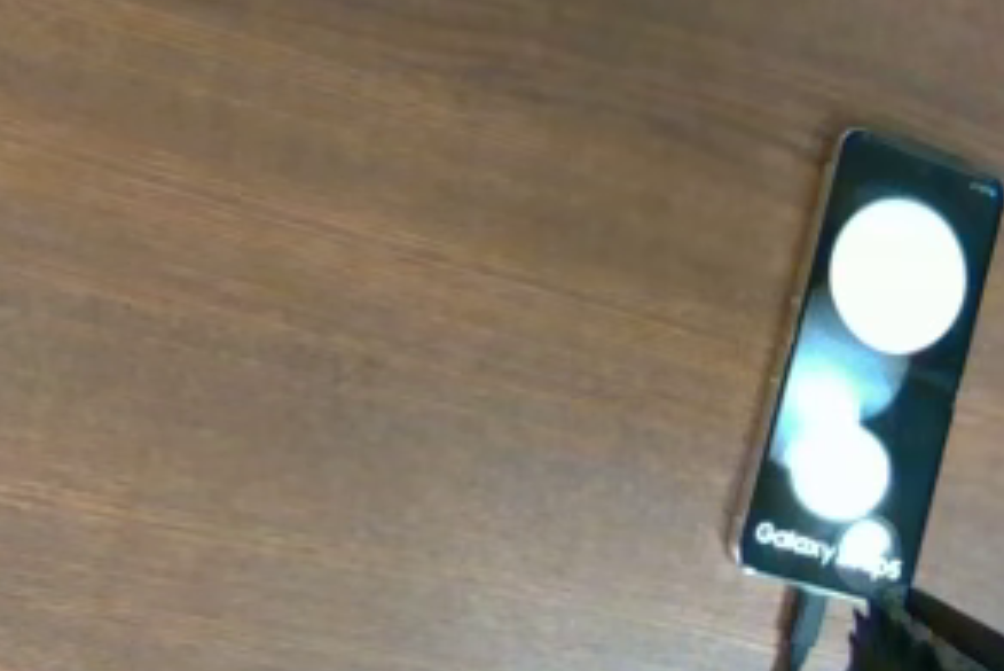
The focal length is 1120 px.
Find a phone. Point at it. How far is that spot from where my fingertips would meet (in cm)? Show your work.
Where the fingertips would meet: pixel (342, 644), depth ≈ 9.5 cm
Phone: pixel (837, 504), depth ≈ 39.7 cm
Ahead = object depth − fingertip depth = 39.7 − 9.5 = 30.2 cm
Right of the fingertips ≈ 17.3 cm
Down from the fingertips ≈ 5.7 cm
Distance = √(ahead² + right² + down²) = √(30.2² + 17.3² + 5.7²) = 35.3 cm
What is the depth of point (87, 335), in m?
0.356
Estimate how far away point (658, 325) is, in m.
0.393
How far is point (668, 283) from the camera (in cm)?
39.5
